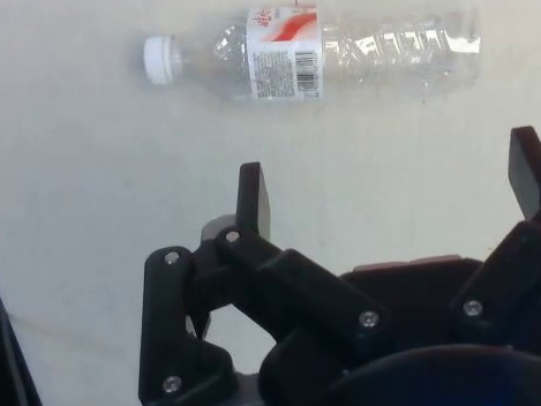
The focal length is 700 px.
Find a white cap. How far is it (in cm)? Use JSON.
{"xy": [160, 60], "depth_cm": 47.7}
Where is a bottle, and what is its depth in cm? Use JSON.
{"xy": [310, 50], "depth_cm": 45.3}
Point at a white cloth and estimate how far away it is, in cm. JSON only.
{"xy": [68, 190], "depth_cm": 59.1}
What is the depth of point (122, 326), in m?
0.690
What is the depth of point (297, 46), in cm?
45.3
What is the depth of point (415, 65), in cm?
46.2
